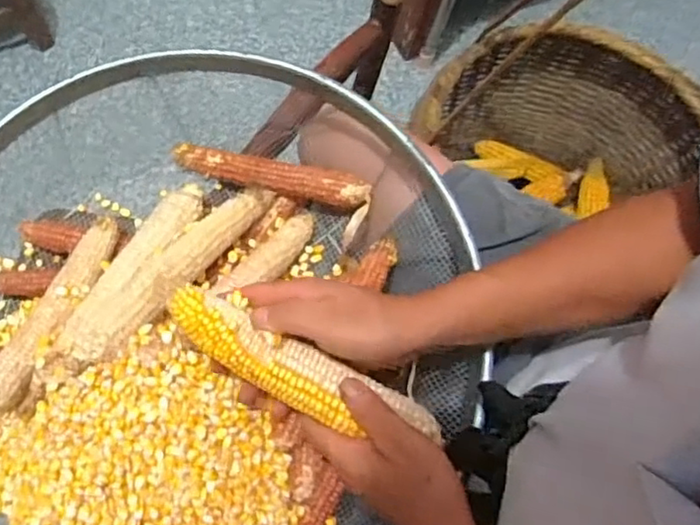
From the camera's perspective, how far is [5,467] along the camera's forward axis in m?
0.493

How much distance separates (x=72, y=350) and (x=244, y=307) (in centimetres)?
15.5

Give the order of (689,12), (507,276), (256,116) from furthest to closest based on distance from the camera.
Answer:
(689,12)
(256,116)
(507,276)

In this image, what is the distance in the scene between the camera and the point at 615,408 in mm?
354

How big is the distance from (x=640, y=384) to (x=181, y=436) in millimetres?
317

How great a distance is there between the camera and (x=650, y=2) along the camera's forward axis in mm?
1305

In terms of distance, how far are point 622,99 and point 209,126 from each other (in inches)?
25.90

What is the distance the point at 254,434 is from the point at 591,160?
75.8 cm

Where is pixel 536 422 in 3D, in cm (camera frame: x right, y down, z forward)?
(11.2, 10.1, 41.5)

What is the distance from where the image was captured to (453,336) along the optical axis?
44.9 cm

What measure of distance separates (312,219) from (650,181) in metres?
0.638

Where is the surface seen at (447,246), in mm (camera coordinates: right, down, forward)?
(82, -14, 572)

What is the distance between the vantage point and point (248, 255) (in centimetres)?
57.9

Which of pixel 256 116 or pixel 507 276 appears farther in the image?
pixel 256 116

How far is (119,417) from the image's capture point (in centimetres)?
47.6

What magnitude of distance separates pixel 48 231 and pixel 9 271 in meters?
0.055

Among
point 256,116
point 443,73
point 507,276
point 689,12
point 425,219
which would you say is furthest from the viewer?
point 689,12

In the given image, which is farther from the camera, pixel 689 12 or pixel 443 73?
pixel 689 12

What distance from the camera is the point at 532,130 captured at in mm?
1045

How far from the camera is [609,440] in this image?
33.5 centimetres

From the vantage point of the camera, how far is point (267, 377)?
443mm

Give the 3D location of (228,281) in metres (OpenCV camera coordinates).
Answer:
(-0.114, 0.018, 0.556)
